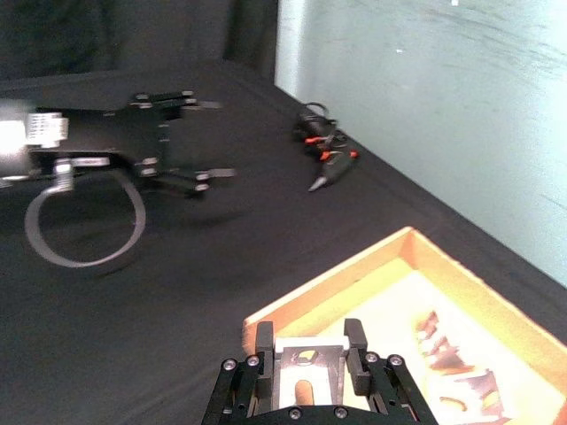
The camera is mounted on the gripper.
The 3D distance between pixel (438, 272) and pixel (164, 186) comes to 10.7 inches.
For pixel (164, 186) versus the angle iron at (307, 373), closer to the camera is the angle iron at (307, 373).
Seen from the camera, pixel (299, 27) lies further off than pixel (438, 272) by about 23.8 inches.
